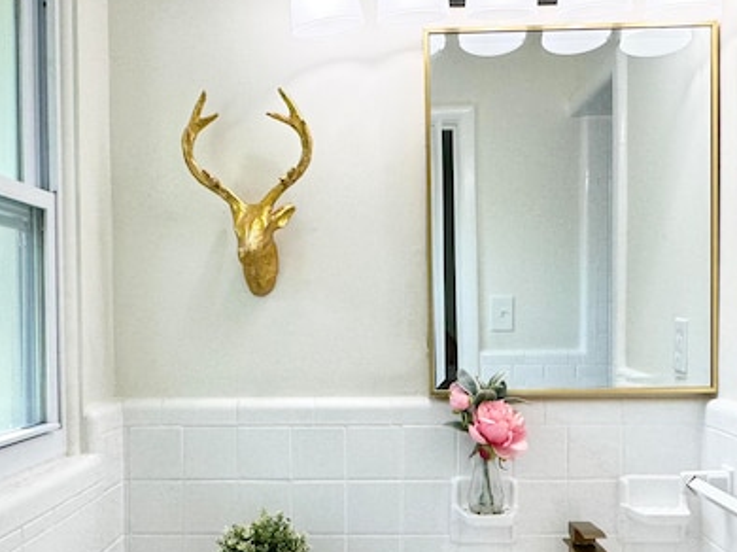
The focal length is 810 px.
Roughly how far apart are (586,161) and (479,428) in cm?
58

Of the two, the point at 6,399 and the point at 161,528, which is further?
the point at 161,528

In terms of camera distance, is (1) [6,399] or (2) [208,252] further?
(2) [208,252]

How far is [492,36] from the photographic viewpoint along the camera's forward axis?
1652mm

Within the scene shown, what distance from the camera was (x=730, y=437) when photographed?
1.47 meters

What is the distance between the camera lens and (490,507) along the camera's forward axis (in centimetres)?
157

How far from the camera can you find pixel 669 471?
5.30 feet

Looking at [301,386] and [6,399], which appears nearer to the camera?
[6,399]

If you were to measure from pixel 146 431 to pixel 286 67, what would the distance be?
800 millimetres

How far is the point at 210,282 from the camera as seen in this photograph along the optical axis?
167 centimetres

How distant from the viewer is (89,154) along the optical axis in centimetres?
158

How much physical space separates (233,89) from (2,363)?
717 millimetres

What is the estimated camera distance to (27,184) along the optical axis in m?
1.41

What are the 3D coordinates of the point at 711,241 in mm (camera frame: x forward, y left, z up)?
(1597, -676, 67)

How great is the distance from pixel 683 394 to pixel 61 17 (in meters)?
1.39

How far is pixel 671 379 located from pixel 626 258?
26cm

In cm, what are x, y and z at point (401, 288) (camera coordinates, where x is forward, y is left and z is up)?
(166, -7, -3)

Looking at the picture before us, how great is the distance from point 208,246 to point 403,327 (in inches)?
17.1

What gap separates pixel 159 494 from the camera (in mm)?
1642

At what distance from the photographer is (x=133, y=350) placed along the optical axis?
1.67 meters

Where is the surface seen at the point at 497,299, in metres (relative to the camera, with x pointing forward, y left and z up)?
(1.63, -0.26, -0.05)
